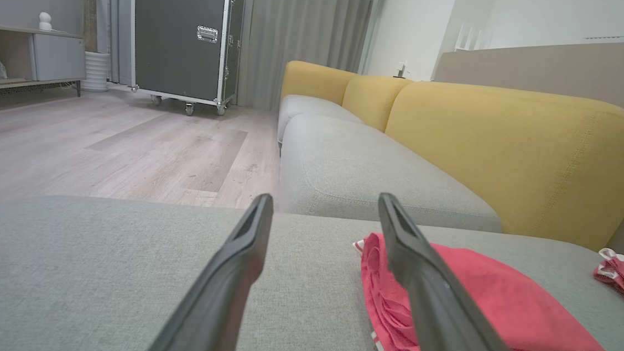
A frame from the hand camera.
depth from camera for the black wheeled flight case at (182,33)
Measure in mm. 2175 millimeters
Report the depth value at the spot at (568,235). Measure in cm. 65.0 centimeters
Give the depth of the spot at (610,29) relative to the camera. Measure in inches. 38.3 inches
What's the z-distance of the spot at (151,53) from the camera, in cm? 219.9 centimeters
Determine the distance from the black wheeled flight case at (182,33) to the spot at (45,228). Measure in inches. 92.5 inches
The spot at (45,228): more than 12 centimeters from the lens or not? Yes
